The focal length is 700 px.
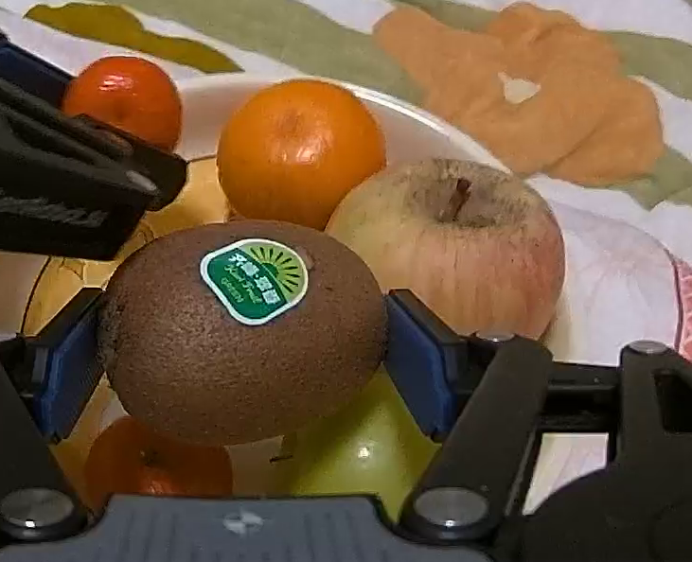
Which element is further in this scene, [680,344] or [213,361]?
[680,344]

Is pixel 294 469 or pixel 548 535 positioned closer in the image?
pixel 548 535

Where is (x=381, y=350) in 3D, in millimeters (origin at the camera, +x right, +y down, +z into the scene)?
(7, 14, 139)

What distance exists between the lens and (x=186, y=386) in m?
0.120

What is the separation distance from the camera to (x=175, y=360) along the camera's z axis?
0.120 m

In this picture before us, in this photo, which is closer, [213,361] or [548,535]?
[548,535]

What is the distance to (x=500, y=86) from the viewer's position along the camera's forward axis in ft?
1.959

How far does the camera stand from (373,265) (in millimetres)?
190

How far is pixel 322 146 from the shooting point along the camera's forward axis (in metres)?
0.229

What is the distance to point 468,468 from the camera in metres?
0.072

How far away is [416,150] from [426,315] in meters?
0.142

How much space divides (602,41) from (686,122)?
0.120 m

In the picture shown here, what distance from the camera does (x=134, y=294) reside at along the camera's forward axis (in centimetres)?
12.6

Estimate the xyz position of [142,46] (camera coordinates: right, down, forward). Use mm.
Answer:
(-179, -205, 581)

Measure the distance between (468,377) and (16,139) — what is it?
0.082 meters

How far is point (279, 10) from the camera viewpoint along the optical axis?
61.2cm

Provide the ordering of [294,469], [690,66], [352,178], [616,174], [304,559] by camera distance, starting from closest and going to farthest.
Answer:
[304,559], [294,469], [352,178], [616,174], [690,66]

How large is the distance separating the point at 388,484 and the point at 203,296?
0.235 ft

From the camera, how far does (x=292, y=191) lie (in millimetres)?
229

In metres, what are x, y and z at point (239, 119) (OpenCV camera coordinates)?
(-0.037, -0.056, 0.240)

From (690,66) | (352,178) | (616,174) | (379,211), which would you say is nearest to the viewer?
(379,211)

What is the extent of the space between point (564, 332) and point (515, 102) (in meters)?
0.411

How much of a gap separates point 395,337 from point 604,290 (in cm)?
16.1
